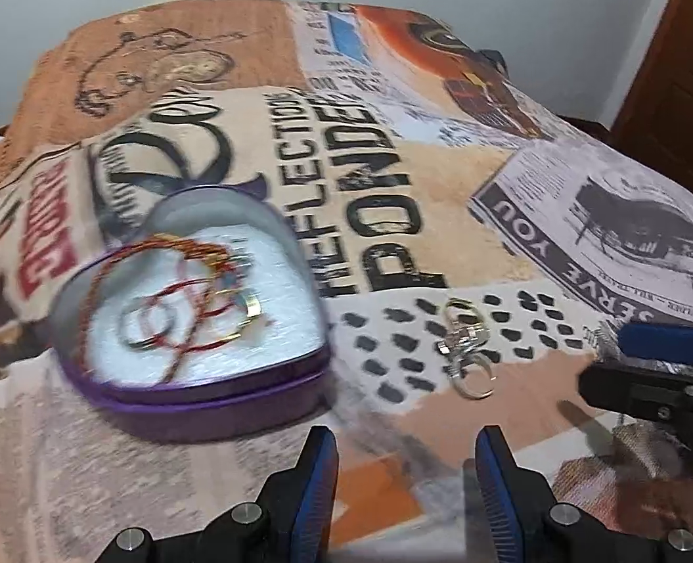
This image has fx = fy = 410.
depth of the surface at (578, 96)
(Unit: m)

1.685 metres

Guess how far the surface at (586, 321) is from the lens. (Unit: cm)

19.2 centimetres

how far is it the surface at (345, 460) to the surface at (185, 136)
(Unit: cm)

20.6 centimetres

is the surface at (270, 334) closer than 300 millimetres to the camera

Yep

